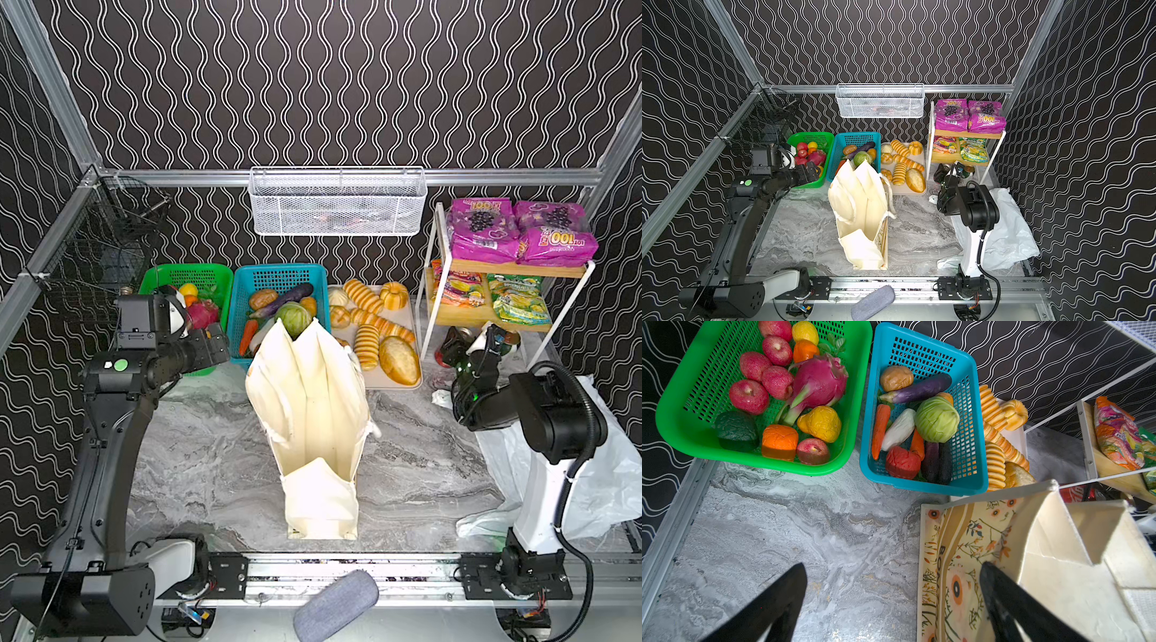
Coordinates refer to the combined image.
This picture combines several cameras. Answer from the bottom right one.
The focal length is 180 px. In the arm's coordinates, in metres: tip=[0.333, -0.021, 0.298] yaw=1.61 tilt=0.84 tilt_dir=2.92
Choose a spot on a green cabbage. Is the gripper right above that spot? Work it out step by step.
Green cabbage: at (936, 419)
Spot straight below the gripper: (852, 549)
Error right in the image ≈ 0.146 m
Error up in the image ≈ 0.234 m
Image right, in the arm's axes = (cos(yaw), sin(yaw)) = (cos(1.61), sin(1.61)) = (-0.039, 0.999)
Image up, in the arm's axes = (-sin(yaw), cos(yaw)) = (-0.999, -0.039)
Move = error right · image right + error up · image up = 0.146 · (-0.039, 0.999) + 0.234 · (-0.999, -0.039) = (-0.239, 0.137) m
Goal = tip + move = (0.333, -0.021) + (-0.239, 0.137) = (0.094, 0.116) m
Distance to move = √((-0.239)² + 0.137²) = 0.275 m
Lined up (within 0.02 m)? 0.275 ≥ 0.02, so no
